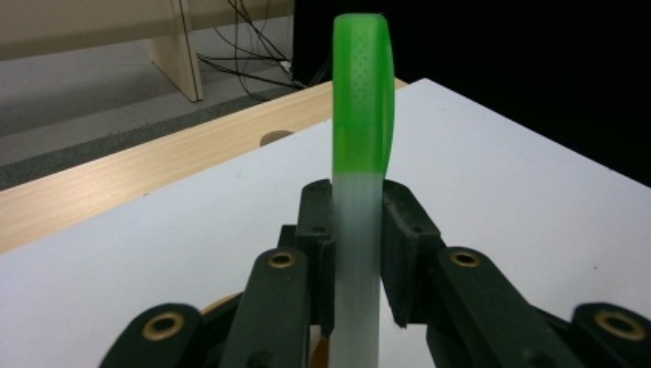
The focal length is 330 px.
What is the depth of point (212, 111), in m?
1.60
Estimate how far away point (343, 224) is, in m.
0.09
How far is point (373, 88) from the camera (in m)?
0.09
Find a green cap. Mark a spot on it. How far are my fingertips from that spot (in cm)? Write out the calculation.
Where the fingertips would meet: pixel (353, 206), depth ≈ 11.4 cm
Green cap: pixel (363, 57), depth ≈ 8.8 cm
Ahead = object depth − fingertip depth = 8.8 − 11.4 = -2.6 cm
Right of the fingertips ≈ 0.0 cm
Down from the fingertips ≈ -4.1 cm
Straight-line distance = √(ahead² + right² + down²) = √((-2.6)² + 0.0² + (-4.1)²) = 4.9 cm
